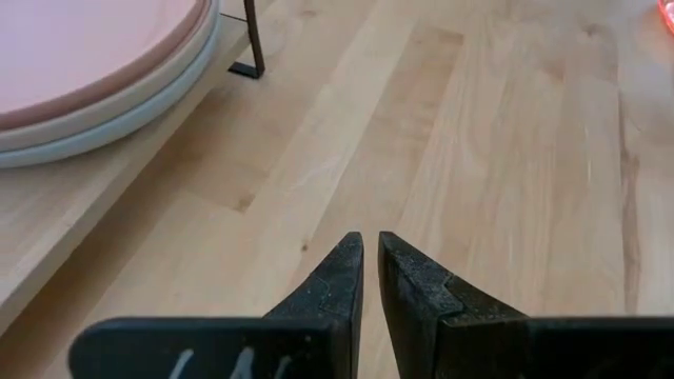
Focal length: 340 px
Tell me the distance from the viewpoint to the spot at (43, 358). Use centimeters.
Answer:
16.9
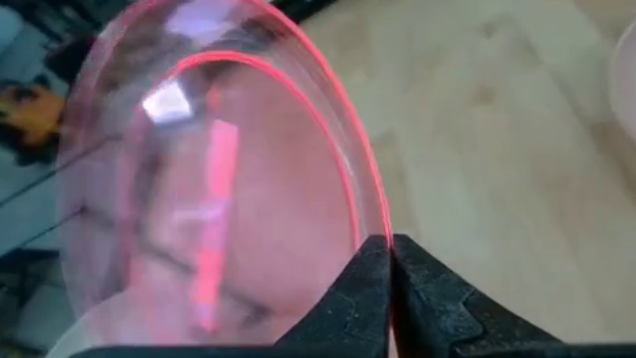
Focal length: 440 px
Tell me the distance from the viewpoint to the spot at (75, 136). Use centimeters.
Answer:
17.7
